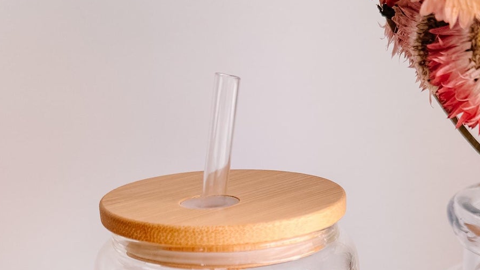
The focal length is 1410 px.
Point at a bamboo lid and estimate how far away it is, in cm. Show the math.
Pixel: (222, 224)
Edge pixels: (101, 216), (344, 205)
Span in pixels = √((344 − 101)² + (216 − 205)²) = 243 px
Physical span ≈ 6.9 cm
Distance from the camera = focal length × physical span / span in pixels = 1410 × 6.9 / 243 = 40.0 cm
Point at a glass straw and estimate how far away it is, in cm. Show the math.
Pixel: (220, 140)
Edge pixels: (213, 205), (227, 73)
Span in pixels = √((227 − 213)² + (205 − 73)²) = 133 px
Physical span ≈ 4.0 cm
Distance from the camera = focal length × physical span / span in pixels = 1410 × 4.0 / 133 = 42.4 cm
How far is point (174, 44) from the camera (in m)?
0.568
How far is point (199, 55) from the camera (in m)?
0.573
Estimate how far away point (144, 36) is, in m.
0.562
